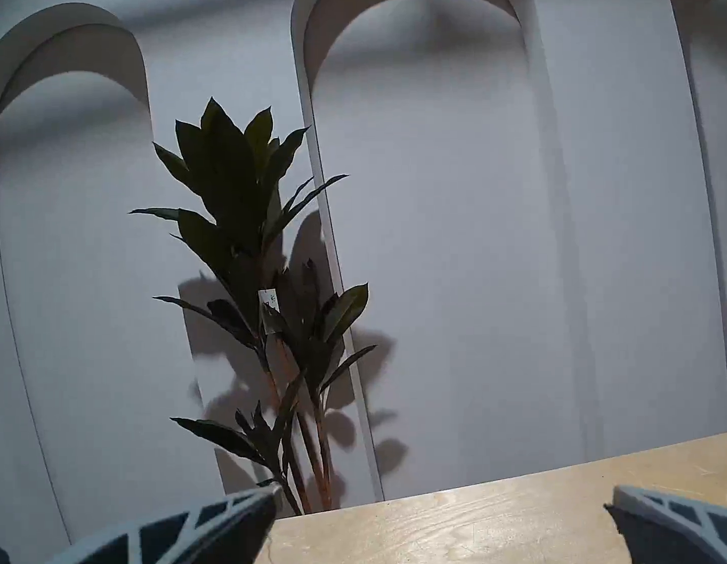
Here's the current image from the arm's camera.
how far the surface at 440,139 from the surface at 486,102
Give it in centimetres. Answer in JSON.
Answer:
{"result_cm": 21.7}
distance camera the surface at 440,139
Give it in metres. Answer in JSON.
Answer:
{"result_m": 1.781}
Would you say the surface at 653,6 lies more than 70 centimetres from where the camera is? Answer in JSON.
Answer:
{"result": true}
